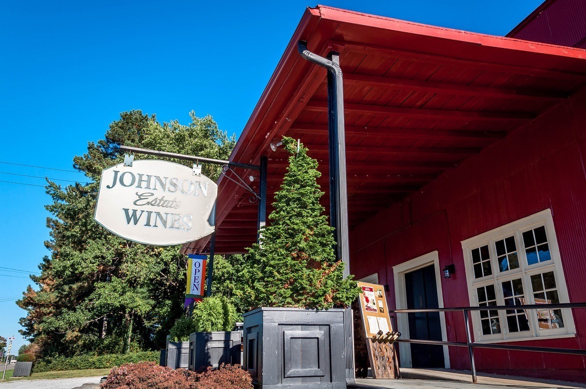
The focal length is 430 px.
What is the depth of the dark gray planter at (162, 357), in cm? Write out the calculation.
Edges: (163, 349), (162, 366)
Actual span ≈ 38.3 cm
Span in pixels = √((163 − 162)² + (366 − 349)²) = 17 px
Distance = focal length × actual span ÷ span in pixels = 430 × 38.3 ÷ 17 = 968.8 cm
